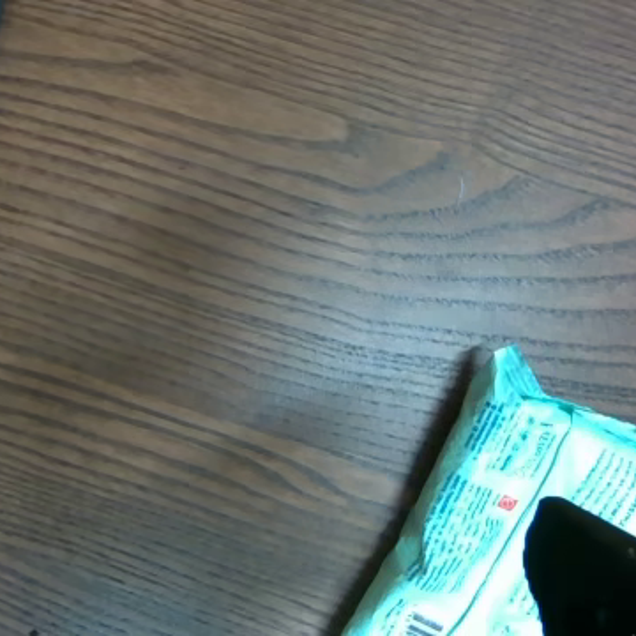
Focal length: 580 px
How far are the pincers' tips from the teal packet? A rough figure will do. Write numbers in words.
=> thirteen centimetres
